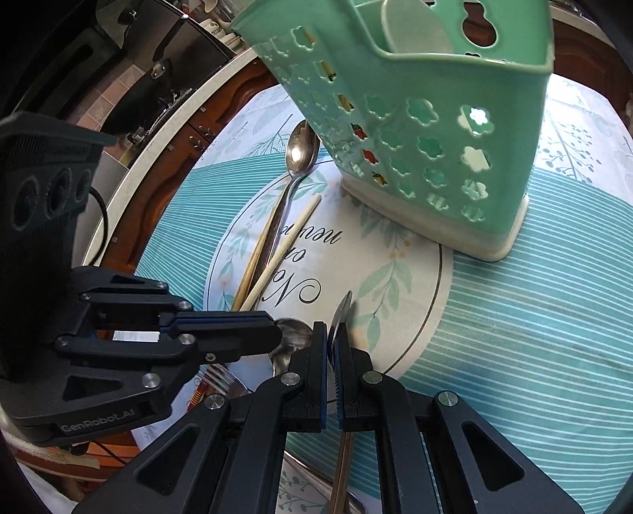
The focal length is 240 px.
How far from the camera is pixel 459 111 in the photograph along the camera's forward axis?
0.193 feet

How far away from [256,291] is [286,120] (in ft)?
0.865

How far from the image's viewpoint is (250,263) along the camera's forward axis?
0.612 feet

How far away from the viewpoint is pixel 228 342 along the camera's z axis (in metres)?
0.104

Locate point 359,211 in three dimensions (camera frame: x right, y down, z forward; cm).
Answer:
(2.5, -4.3, 16.9)

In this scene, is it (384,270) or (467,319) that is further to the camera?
(384,270)

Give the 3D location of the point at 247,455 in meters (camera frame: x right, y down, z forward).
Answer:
(-0.020, 0.047, 0.047)

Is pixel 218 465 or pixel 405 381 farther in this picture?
pixel 405 381

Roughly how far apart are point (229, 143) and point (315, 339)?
389 millimetres

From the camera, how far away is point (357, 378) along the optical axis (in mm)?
85

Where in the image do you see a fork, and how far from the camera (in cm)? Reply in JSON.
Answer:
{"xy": [216, 376], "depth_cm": 16.1}

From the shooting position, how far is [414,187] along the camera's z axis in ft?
0.372

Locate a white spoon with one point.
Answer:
(416, 27)

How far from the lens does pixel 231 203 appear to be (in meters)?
0.267

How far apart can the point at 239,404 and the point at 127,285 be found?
101 mm

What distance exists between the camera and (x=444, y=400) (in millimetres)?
65

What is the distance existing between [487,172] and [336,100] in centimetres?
7.2

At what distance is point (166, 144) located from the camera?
0.421 meters

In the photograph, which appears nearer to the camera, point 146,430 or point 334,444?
point 334,444
